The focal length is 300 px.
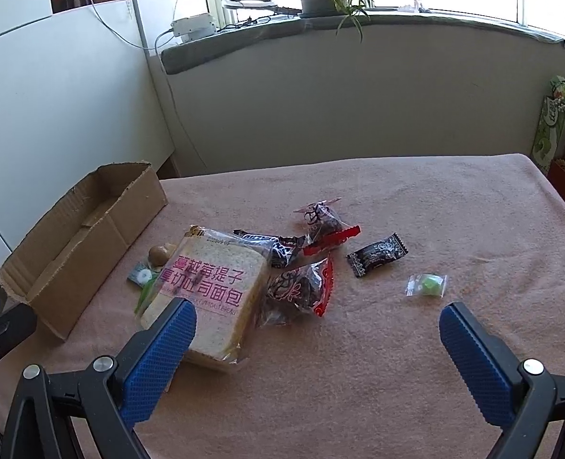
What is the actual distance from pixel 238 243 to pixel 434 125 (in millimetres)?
723

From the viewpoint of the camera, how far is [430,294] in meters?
0.217

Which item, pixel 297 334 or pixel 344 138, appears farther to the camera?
pixel 344 138

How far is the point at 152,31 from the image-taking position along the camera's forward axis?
0.678 meters

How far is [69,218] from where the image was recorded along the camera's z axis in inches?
15.38

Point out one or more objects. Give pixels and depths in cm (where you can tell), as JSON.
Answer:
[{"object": "small clear-wrapped green candy", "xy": [426, 286]}, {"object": "black wrapper", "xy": [377, 254], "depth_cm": 25.4}, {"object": "dark red-edged bag", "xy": [297, 292], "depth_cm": 21.6}, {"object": "bread", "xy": [204, 294], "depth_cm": 21.5}]

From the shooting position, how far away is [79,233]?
0.398m

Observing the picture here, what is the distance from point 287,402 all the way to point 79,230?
0.423 meters

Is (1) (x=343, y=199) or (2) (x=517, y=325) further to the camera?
(1) (x=343, y=199)

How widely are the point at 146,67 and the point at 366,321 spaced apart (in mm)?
868

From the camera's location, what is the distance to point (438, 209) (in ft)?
0.954

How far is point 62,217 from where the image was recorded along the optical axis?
0.379 m

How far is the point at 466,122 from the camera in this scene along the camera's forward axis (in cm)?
68.4

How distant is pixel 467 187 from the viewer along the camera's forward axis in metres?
0.306

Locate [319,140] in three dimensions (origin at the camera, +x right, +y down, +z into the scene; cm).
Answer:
(10.2, -25.0, 79.5)

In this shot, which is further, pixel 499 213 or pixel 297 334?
pixel 499 213

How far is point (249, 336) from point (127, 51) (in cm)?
78.8

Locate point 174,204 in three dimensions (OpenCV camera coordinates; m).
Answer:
(-0.154, -0.034, 0.398)
